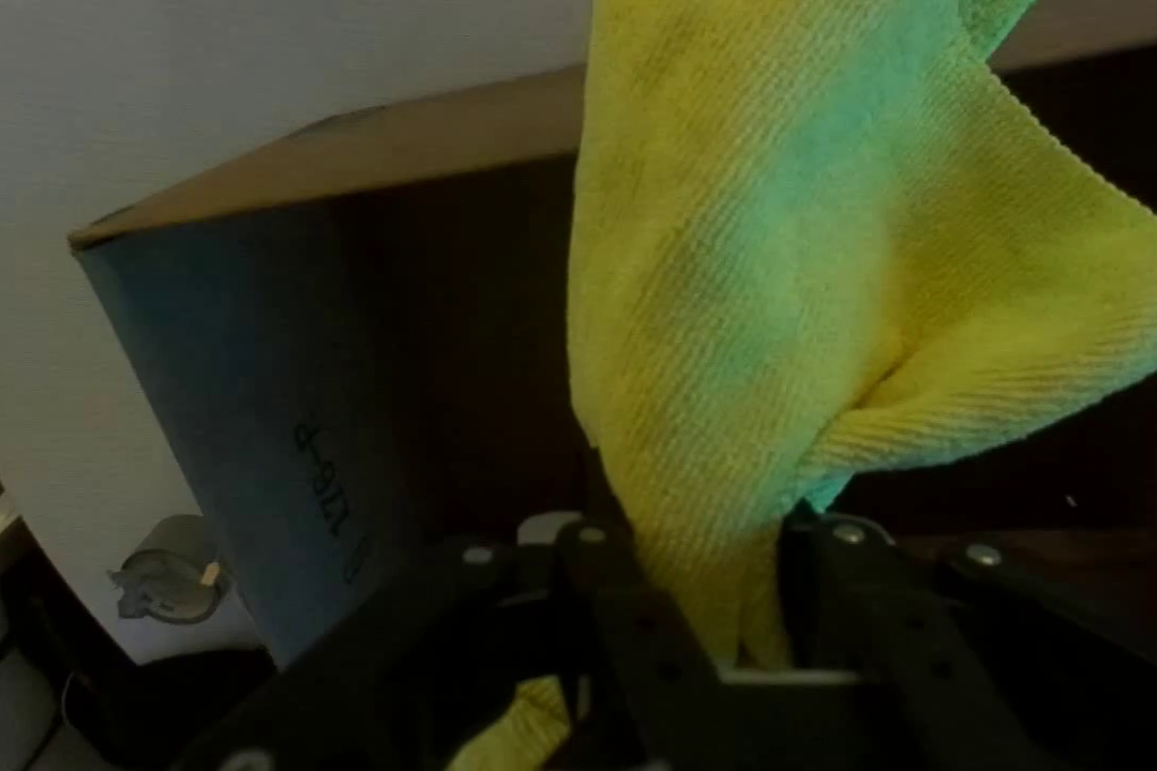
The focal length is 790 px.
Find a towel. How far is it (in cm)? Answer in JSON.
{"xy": [754, 269], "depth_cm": 13.6}
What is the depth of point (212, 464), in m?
0.343
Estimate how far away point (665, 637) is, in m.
0.094
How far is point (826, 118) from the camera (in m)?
0.141
